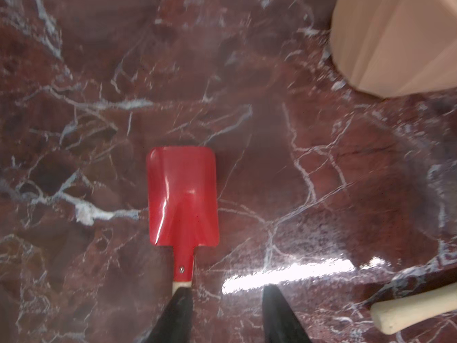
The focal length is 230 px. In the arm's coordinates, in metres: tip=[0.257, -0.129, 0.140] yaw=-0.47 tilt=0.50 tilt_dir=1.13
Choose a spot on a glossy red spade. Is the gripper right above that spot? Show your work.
Glossy red spade: at (183, 196)
Where the gripper would land: (228, 224)
Gap right in the picture ≈ -0.042 m
Gap up in the picture ≈ 0.028 m
Picture right, in the arm's axes = (cos(yaw), sin(yaw)) = (cos(-0.47), sin(-0.47)) = (0.892, -0.453)
Picture up, in the arm's axes = (-sin(yaw), cos(yaw)) = (0.453, 0.892)
Move = gap right * picture right + gap up * picture up = -0.042 * (0.892, -0.453) + 0.028 * (0.453, 0.892) = (-0.025, 0.044) m
Goal = tip + move = (0.257, -0.129) + (-0.025, 0.044) = (0.232, -0.085) m
Length of the move = sqrt((-0.025)^2 + 0.044^2) = 0.051 m
Lined up (within 0.02 m)? 0.051 >= 0.02, so no
